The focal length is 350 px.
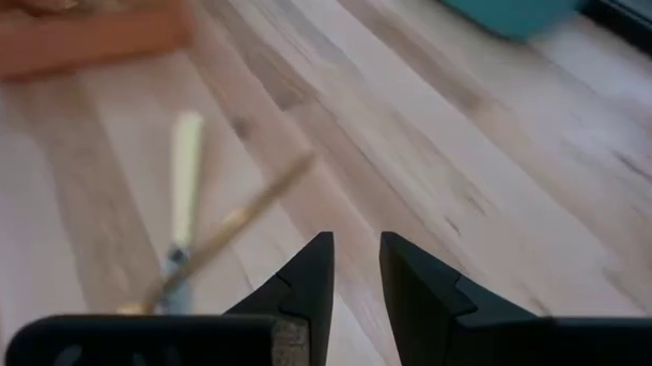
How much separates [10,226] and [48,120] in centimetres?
9.5

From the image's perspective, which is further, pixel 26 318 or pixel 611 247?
pixel 611 247

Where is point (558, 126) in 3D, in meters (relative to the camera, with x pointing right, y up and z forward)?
(0.201, 0.049, 0.297)

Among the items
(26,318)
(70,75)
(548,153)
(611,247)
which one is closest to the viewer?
(26,318)

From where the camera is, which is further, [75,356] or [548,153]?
[548,153]

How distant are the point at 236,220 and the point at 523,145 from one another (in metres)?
0.235

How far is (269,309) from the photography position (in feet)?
0.199

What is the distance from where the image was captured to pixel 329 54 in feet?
1.099

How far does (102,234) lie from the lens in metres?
0.229

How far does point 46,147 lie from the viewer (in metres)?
0.265

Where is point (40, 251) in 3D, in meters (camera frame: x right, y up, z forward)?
(-0.184, -0.044, 0.222)

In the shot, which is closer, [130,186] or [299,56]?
[130,186]

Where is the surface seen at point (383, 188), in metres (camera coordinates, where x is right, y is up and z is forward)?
(0.042, -0.004, 0.257)

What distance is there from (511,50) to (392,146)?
0.610 feet

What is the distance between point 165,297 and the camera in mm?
209

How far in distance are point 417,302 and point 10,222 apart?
0.916ft

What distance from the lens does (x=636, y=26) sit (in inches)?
13.91

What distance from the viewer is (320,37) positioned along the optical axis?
348 mm

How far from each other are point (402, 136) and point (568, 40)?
0.781ft

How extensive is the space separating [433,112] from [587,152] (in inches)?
5.08

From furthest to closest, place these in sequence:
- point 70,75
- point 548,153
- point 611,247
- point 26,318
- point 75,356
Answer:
point 70,75 > point 548,153 > point 611,247 > point 26,318 > point 75,356

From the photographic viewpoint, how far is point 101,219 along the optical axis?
235 mm

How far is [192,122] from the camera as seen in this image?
0.283m
